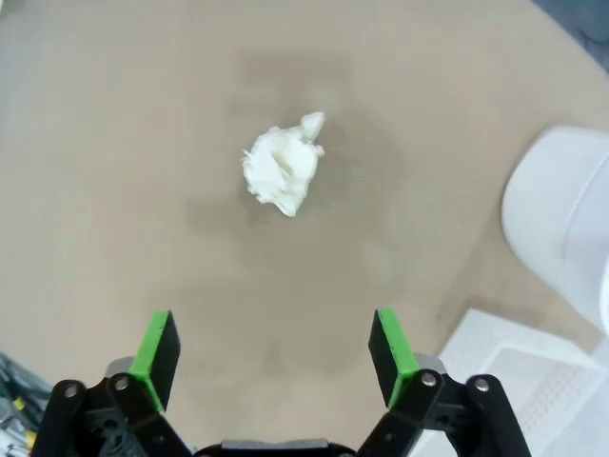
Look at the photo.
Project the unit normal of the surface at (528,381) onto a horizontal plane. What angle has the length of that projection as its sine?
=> 2°.
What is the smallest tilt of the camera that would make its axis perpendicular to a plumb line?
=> 71°.
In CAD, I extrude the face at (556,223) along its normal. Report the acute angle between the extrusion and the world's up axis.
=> 88°.
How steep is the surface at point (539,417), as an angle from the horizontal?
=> 89°.
